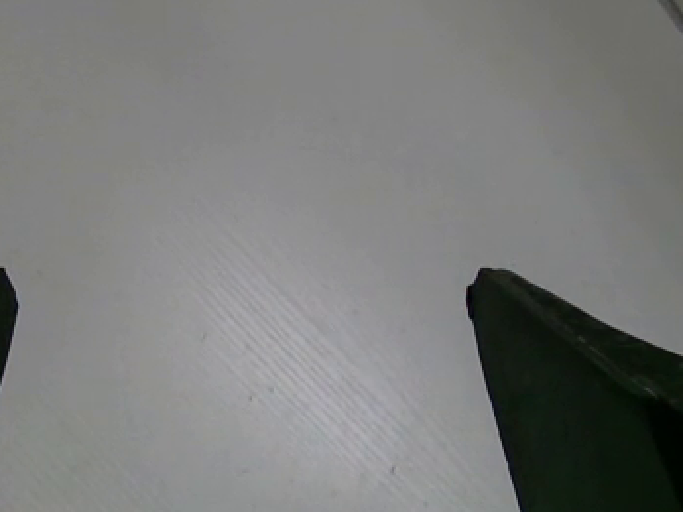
Find the distance between pixel <605, 280> and the camera. Give it in millimeters.
551
Depth-wise, which is further back, pixel <587, 117> or pixel <205, 121>?
pixel <587, 117>
What distance is pixel <516, 420> from the camera at, in millimeters?
133
How much distance separates the camera from pixel <414, 272>, in millimeters?
477
900 millimeters: is pixel <504, 176> farther than that from the camera? Return a boolean.
False
Guess how far pixel <520, 367> is from the lens. Give it in millimeters.
130
Pixel <516, 420> to pixel <205, 121>, how far, in millimeters?
326
